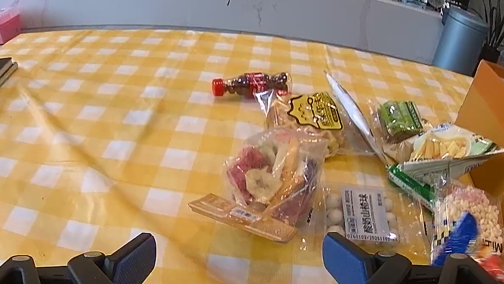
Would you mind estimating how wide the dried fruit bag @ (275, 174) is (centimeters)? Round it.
About 7 cm.

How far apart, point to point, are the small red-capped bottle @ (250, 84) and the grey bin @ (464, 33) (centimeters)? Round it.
About 152 cm.

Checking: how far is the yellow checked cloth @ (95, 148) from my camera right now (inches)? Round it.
About 13 in.

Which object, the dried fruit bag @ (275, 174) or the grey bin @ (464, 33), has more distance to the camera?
The grey bin.

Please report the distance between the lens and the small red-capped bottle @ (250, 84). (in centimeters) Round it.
About 40 cm.

